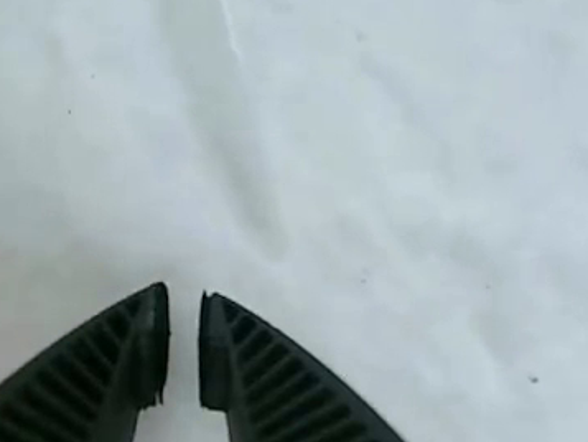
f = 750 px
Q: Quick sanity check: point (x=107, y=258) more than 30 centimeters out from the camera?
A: no
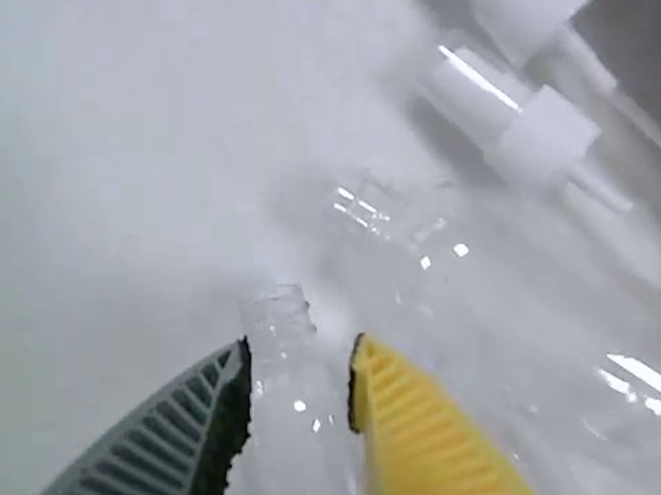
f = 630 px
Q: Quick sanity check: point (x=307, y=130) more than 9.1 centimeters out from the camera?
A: yes
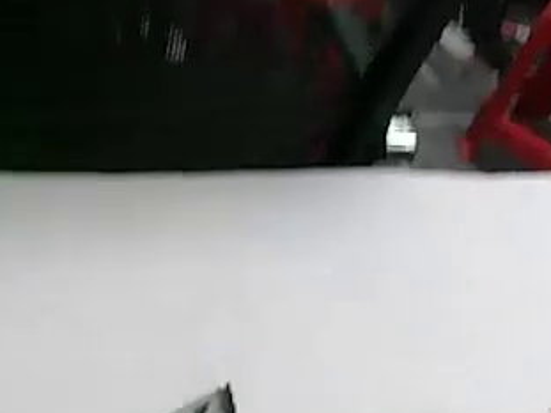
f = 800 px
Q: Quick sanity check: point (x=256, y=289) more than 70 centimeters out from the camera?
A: no
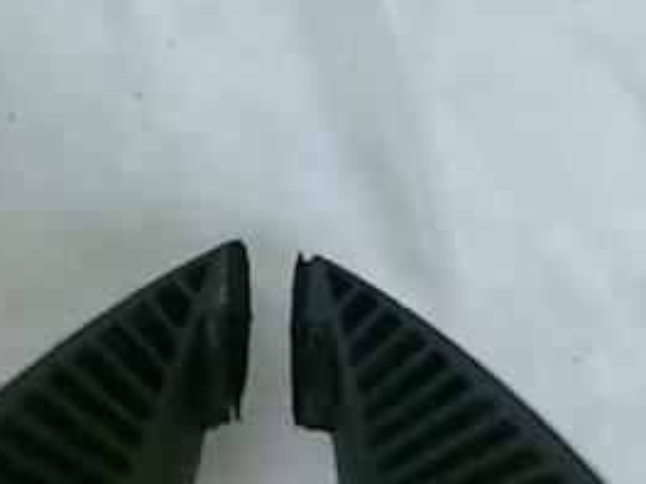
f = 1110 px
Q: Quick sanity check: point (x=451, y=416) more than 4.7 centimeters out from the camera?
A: yes
